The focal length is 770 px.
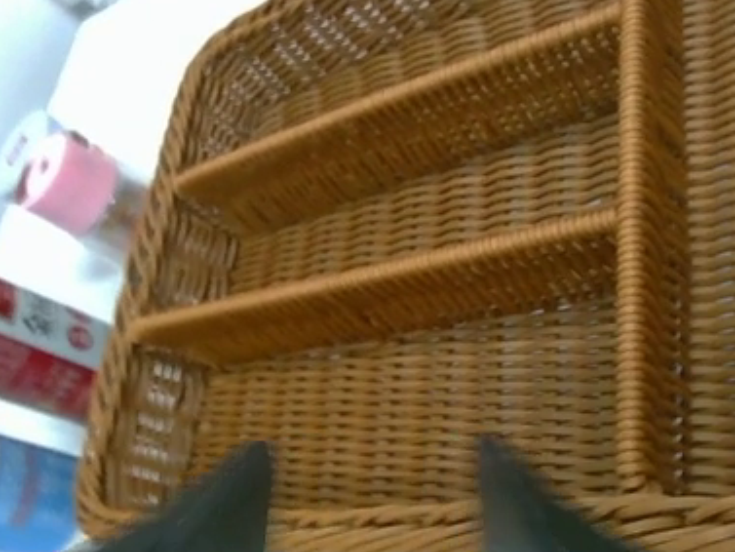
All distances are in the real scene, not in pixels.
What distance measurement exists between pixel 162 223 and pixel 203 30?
267mm

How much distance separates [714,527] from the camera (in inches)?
6.91

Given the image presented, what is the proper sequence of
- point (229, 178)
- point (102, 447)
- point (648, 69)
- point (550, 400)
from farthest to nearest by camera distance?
1. point (229, 178)
2. point (102, 447)
3. point (550, 400)
4. point (648, 69)

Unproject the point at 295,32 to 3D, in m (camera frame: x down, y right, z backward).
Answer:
(-0.133, -0.039, -0.438)

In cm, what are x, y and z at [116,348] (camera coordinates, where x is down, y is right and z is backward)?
(3.6, -12.5, -38.4)

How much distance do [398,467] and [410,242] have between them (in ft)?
0.358

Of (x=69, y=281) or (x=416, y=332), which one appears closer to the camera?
(x=416, y=332)

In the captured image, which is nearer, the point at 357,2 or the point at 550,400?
the point at 550,400

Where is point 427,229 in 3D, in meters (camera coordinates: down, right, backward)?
(-0.021, 0.028, -0.360)

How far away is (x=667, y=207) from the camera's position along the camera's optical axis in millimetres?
247

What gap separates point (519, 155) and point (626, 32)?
91 millimetres

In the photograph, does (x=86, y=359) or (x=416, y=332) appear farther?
(x=86, y=359)

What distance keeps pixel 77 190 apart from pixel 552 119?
25.0 cm

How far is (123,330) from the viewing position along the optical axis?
0.386m

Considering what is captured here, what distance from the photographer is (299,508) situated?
330 millimetres

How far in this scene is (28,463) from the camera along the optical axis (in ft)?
1.235

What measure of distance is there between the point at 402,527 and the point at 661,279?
11.1cm

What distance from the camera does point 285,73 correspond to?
0.464 metres

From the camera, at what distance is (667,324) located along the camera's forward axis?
233 mm

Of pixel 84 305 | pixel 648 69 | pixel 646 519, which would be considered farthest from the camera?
pixel 84 305

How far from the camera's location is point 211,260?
0.432m

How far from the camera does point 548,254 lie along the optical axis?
261 mm

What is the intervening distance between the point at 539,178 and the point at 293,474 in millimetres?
169
